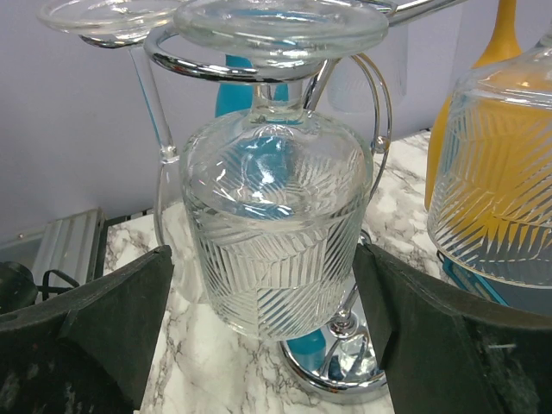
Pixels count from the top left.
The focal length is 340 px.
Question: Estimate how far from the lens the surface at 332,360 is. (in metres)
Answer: ~0.340 metres

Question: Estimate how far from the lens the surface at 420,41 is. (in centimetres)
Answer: ~63.3 centimetres

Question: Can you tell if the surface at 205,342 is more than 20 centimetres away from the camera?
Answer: yes

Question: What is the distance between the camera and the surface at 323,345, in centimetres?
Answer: ~35.0 centimetres

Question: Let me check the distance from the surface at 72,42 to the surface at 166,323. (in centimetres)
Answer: ~40.8 centimetres

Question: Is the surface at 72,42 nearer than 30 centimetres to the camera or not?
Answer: no

